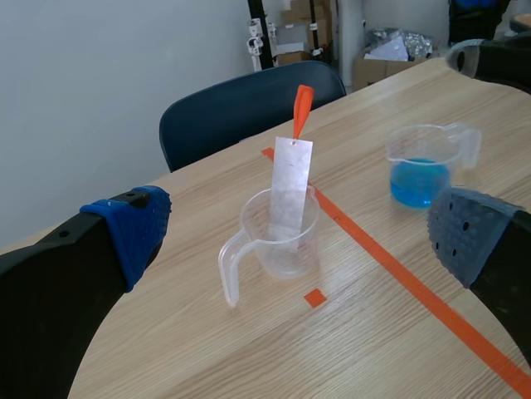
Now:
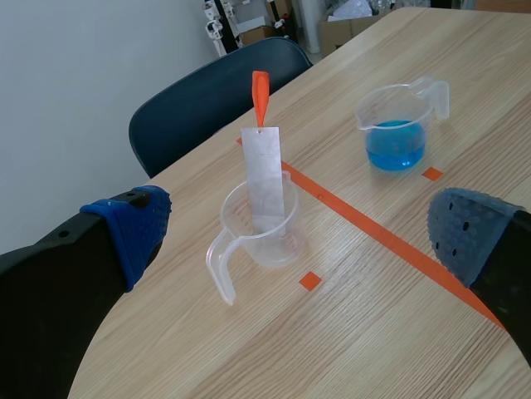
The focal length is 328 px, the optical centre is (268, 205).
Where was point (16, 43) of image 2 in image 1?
[70, 23]
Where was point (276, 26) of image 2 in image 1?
[314, 53]
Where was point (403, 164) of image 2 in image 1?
[424, 202]
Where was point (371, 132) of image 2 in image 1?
[398, 165]
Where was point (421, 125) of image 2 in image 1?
[448, 168]
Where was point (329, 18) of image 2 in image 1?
[366, 56]
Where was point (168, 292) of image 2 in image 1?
[170, 283]
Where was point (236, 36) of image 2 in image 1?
[273, 55]
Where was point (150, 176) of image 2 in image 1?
[171, 170]
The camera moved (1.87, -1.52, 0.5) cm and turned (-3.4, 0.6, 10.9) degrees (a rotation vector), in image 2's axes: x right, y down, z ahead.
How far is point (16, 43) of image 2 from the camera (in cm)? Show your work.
Same point in image 1: (70, 23)
Lens distortion: small
Without the rotation = (70, 23) rotated by (3.4, -0.6, -10.9) degrees = (25, 39)
Parallax in x = 25 - 16 = 9 px, too small to triangulate
Depth by eye ≈ 95.0 cm
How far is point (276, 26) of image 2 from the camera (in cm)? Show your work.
Same point in image 1: (314, 53)
Lens distortion: small
Without the rotation = (314, 53) rotated by (3.4, -0.6, -10.9) degrees = (280, 23)
Parallax in x = 280 - 276 = 4 px, too small to triangulate
Depth by eye ≈ 192.5 cm
